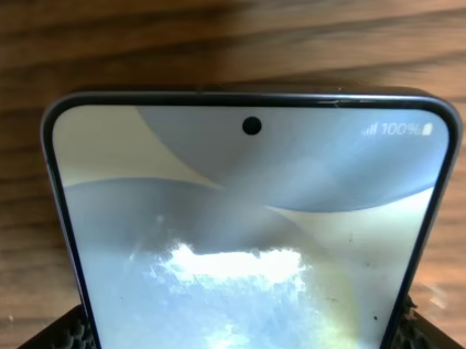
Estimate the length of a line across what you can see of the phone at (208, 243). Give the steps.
Physical size ~ 7.3 cm
Endpoints: (66, 243), (424, 243)
Size in the image = 424 - 66 = 358 px
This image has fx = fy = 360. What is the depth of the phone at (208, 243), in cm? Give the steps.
Distance = focal length * physical size / size in the image = 360 * 7.3 / 358 = 7.3 cm
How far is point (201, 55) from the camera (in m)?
0.074
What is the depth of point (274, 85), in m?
0.079
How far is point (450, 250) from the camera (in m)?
0.112
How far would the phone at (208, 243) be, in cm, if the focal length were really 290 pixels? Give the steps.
Distance = focal length * physical size / size in the image = 290 * 7.3 / 358 = 5.9 cm
